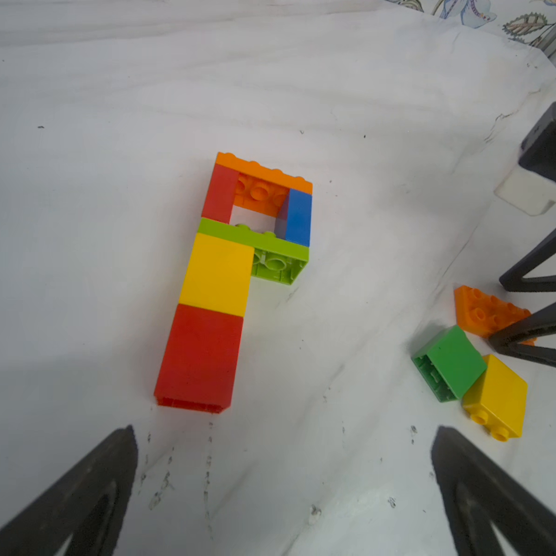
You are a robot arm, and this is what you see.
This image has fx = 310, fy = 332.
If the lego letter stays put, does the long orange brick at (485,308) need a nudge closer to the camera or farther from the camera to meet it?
Closer

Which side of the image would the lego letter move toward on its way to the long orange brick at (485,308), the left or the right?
Right

